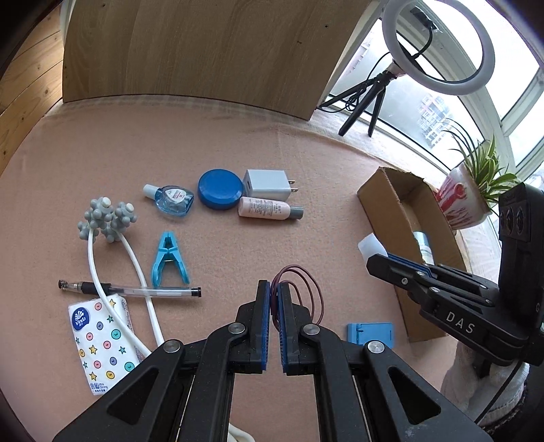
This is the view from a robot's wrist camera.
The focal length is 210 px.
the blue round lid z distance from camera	212 mm
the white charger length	54 mm
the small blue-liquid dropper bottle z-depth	181 mm
